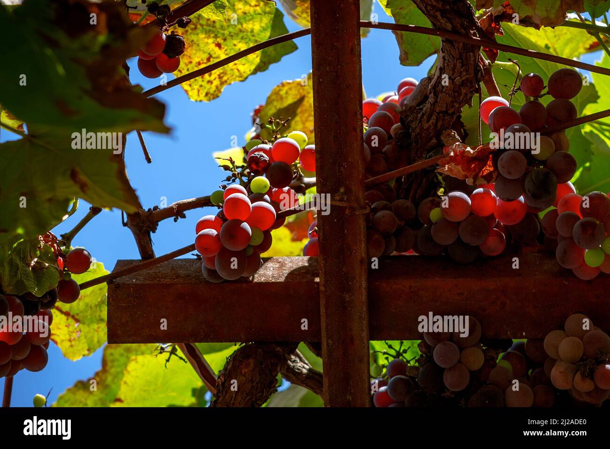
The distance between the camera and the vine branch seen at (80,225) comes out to 611 mm.
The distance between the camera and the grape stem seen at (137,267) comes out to 596 mm.
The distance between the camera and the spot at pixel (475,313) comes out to 587 mm.
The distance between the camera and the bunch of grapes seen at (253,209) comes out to 581 mm.
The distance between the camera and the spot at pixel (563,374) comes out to 565 mm.
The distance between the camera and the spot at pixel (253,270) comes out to 582 mm.
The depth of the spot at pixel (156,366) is 834 mm.
